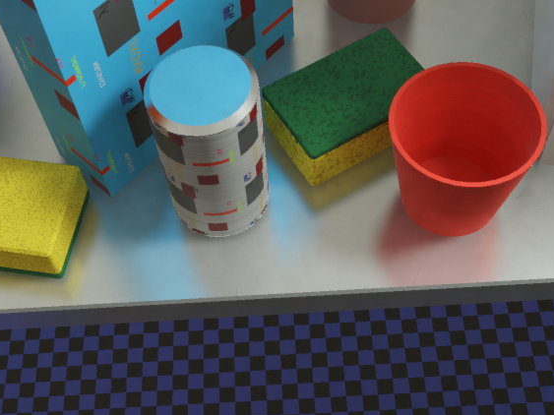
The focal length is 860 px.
Q1. What's the 3D distance the can at (210, 138) to the cup at (462, 144)?
Options: 195 mm | 69 mm | 330 mm | 116 mm
A1. 195 mm

Q2. Depth to the can at (210, 138), please.
Options: 477 mm | 993 mm | 229 mm
A2. 477 mm

Q3. Give me the direct distance from the point at (152, 385) to the point at (456, 408).
Options: 871 mm | 1482 mm | 301 mm | 512 mm
A3. 512 mm

Q4. From this vantage point, how far off is the cup at (462, 144)?
Options: 586 mm | 940 mm
A4. 586 mm

Q5. Which sits further from the lens, the point at (266, 75) or the point at (403, 139)?
Options: the point at (266, 75) | the point at (403, 139)
A5. the point at (266, 75)

Q6. What's the depth to the point at (456, 408)?
Options: 1433 mm | 2851 mm | 720 mm | 362 mm
A6. 1433 mm

Q7. Checking: how far is the point at (156, 169) from the point at (175, 14)?
Options: 579 mm | 121 mm | 265 mm
A7. 121 mm

Q8. depth from camera for the point at (175, 14)
Options: 242 mm | 1169 mm | 2570 mm | 532 mm
A8. 532 mm

